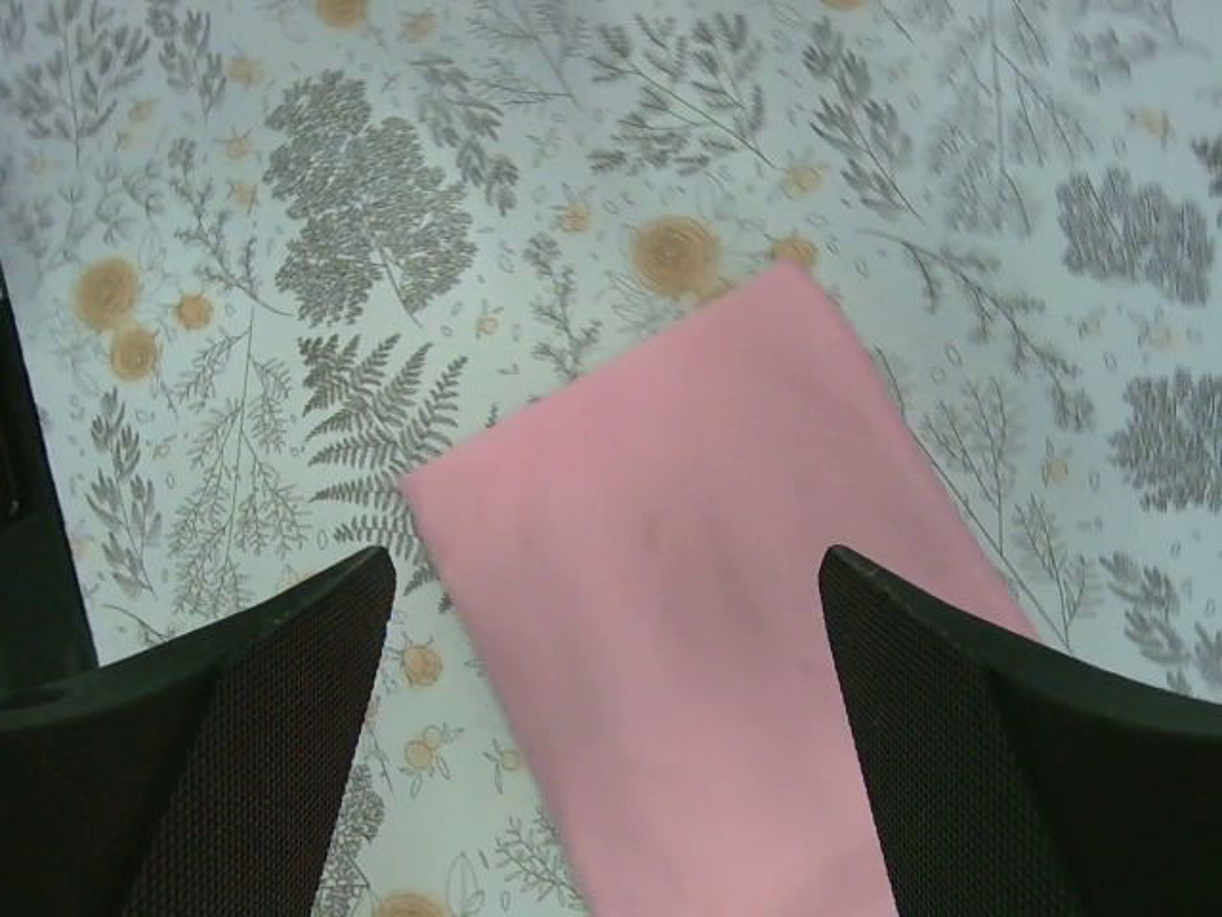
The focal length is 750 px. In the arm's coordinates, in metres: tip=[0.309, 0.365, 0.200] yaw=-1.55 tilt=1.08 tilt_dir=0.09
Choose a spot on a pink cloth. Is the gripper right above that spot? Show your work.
Pink cloth: pixel (631, 535)
Where the gripper would land: (666, 594)
Gap right in the image: about -0.014 m
Gap up in the image: about 0.025 m
Image right, in the arm's axes = (cos(yaw), sin(yaw)) = (cos(-1.55), sin(-1.55)) = (0.021, -1.000)
Image up, in the arm's axes = (-sin(yaw), cos(yaw)) = (1.000, 0.021)
Move = gap right * image right + gap up * image up = -0.014 * (0.021, -1.000) + 0.025 * (1.000, 0.021) = (0.025, 0.015) m
Target = tip + move = (0.309, 0.365) + (0.025, 0.015) = (0.334, 0.380) m
Distance to move = sqrt(0.025^2 + 0.015^2) = 0.029 m
Lined up (within 0.02 m)? 0.029 >= 0.02, so no
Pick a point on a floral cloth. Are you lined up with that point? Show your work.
Floral cloth: pixel (316, 234)
Where the gripper would land: (666, 594)
Gap right in the image: about -0.177 m
Gap up in the image: about 0.184 m
Image right, in the arm's axes = (cos(yaw), sin(yaw)) = (cos(-1.55), sin(-1.55)) = (0.021, -1.000)
Image up, in the arm's axes = (-sin(yaw), cos(yaw)) = (1.000, 0.021)
Move = gap right * image right + gap up * image up = -0.177 * (0.021, -1.000) + 0.184 * (1.000, 0.021) = (0.180, 0.181) m
Target = tip + move = (0.309, 0.365) + (0.180, 0.181) = (0.489, 0.546) m
Distance to move = sqrt(0.180^2 + 0.181^2) = 0.255 m
Lined up (within 0.02 m)? 0.255 >= 0.02, so no
